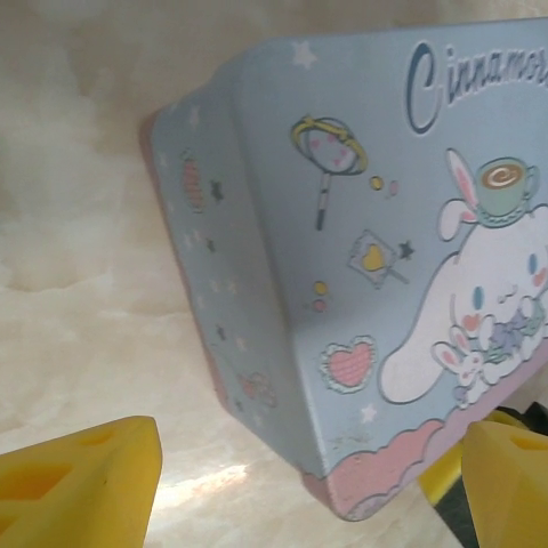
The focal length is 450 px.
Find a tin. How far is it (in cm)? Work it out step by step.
Position in the image: (408, 228)
Edge pixels: (370, 33), (406, 484)
Apparent size = √((406 − 370)² + (484 − 33)²) = 452 px
Physical size ≈ 12.6 cm
Depth = focal length × physical size ÷ apparent size = 450 × 12.6 ÷ 452 = 12.5 cm
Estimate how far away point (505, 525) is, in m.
0.076
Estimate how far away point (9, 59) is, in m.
0.127
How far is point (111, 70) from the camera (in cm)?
14.3
